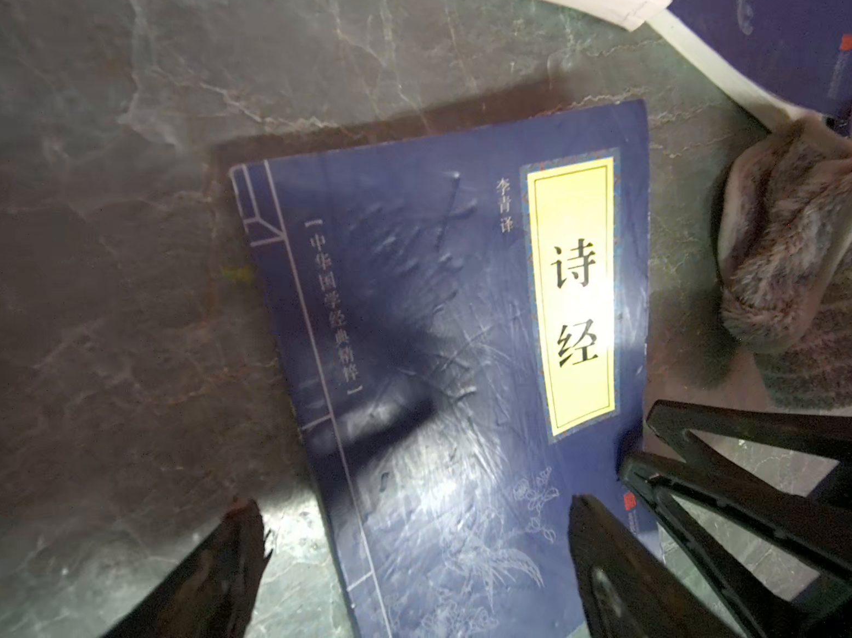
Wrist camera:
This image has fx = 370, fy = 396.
[INFO] the grey fluffy cloth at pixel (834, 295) left-right relation to gripper: Right
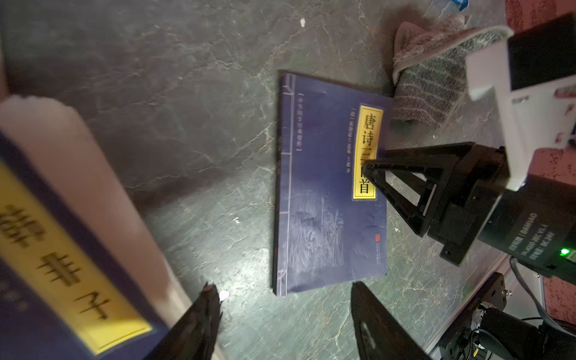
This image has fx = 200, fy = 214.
[INFO] the fuzzy grey-brown cloth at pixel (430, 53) left-right relation to gripper: Right
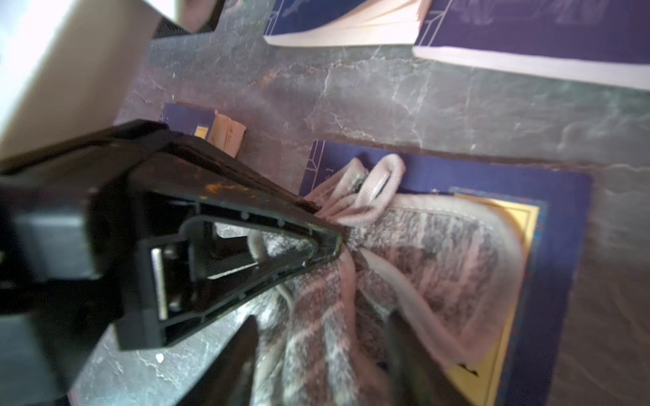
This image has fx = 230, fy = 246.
[INFO] the grey fluffy cloth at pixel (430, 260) left-right relation to gripper: Right
